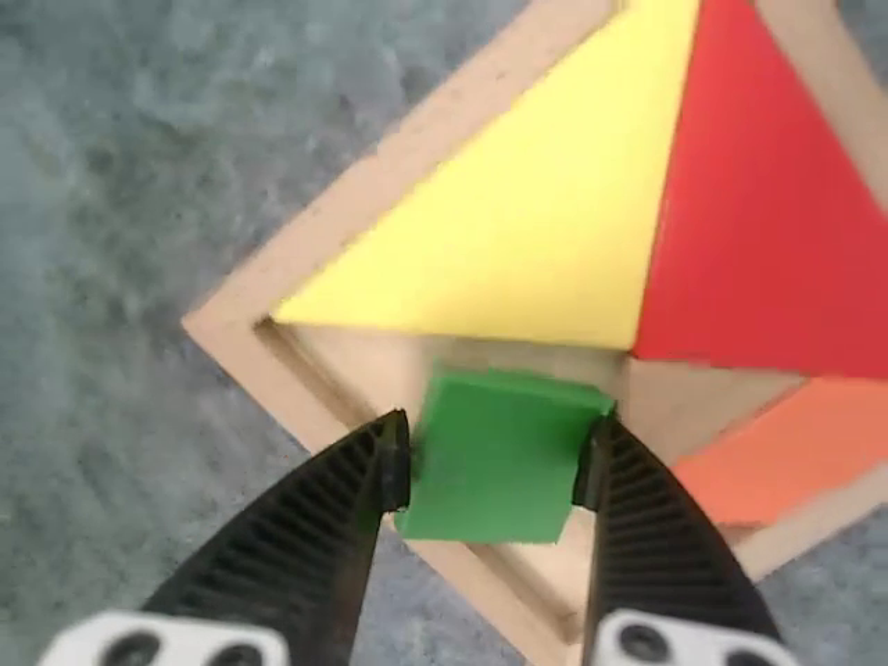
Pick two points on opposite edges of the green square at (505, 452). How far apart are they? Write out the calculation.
Actual span ≈ 3.9 cm
Edges: (486, 543), (523, 372)
Span in pixels = √((523 - 486)² + (543 - 372)²) = 175 px
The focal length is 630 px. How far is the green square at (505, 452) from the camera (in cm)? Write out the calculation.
Depth = focal length · actual span / span in pixels = 630 · 3.9 / 175 = 14.0 cm
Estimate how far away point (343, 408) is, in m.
0.136
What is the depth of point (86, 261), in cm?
13.7
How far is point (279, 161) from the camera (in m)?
0.126
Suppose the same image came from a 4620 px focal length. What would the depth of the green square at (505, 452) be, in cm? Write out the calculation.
Depth = focal length · actual span / span in pixels = 4620 · 3.9 / 175 = 103.0 cm
